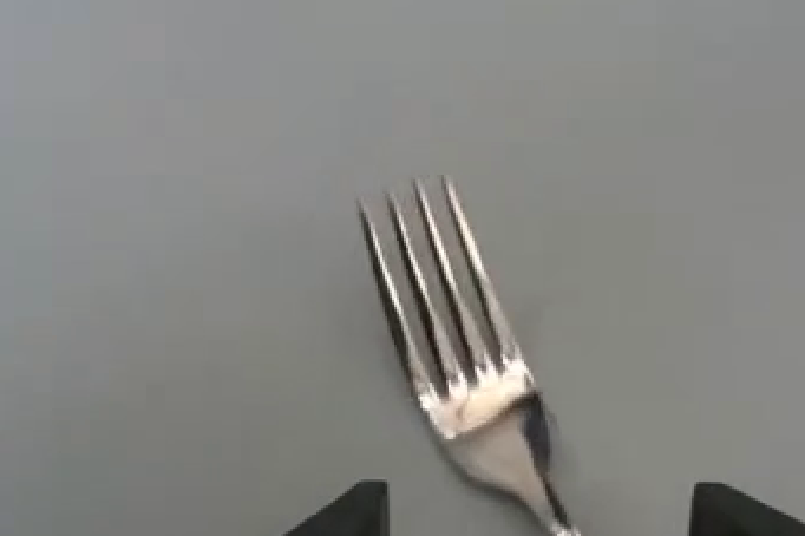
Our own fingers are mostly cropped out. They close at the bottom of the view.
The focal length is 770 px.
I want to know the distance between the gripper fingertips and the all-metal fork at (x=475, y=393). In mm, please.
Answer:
29 mm
